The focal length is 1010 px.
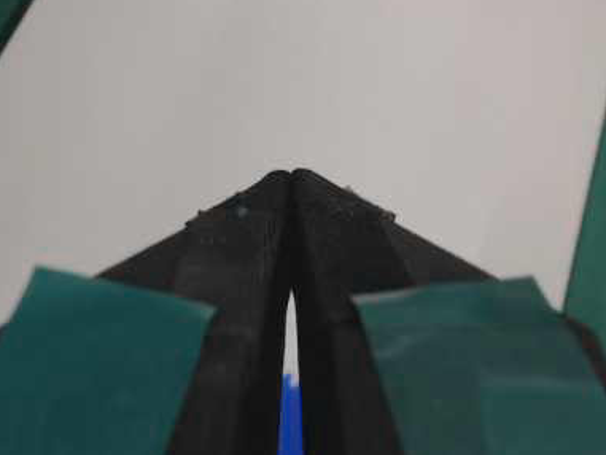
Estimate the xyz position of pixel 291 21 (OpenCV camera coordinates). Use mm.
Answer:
(-4, -73, 358)

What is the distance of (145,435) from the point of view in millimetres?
69

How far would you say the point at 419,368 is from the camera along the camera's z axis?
7.8 cm

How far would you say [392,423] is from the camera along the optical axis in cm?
7.4

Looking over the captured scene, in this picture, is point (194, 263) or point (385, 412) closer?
point (385, 412)

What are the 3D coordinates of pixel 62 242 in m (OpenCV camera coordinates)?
(-0.075, 0.005, 0.314)

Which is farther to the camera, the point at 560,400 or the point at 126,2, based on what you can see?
the point at 126,2

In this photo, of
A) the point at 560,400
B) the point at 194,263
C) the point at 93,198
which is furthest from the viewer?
the point at 93,198

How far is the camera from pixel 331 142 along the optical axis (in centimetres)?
33.7

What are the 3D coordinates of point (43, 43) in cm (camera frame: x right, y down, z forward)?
(-9.0, -6.4, 34.6)

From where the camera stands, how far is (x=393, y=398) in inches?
2.97

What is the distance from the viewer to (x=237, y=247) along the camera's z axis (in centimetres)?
10.6

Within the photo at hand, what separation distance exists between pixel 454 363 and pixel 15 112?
0.920 ft

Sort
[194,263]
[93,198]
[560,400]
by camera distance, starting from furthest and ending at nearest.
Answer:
[93,198] > [194,263] > [560,400]

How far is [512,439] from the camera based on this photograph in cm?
7.0

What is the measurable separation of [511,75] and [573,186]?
4.6 centimetres

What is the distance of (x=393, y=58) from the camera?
0.35 meters

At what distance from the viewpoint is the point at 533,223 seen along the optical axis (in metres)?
0.33

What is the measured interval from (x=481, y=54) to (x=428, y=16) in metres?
0.02

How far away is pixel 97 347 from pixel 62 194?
25.1cm

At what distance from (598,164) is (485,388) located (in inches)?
11.19

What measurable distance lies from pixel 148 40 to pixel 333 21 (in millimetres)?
66

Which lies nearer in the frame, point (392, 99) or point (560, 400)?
point (560, 400)
